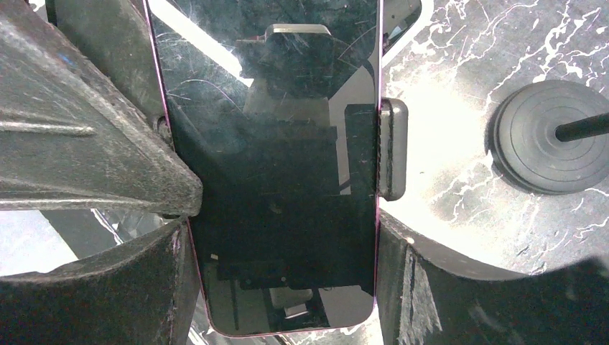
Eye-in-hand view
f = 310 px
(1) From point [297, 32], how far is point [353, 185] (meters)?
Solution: 0.053 meters.
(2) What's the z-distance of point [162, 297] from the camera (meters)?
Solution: 0.095 meters.
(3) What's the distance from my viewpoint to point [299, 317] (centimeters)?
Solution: 12.9 centimeters.
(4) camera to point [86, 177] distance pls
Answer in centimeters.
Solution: 8.7 centimeters.
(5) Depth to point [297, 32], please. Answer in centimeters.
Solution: 9.4 centimeters.
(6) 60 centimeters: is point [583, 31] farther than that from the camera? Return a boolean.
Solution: False
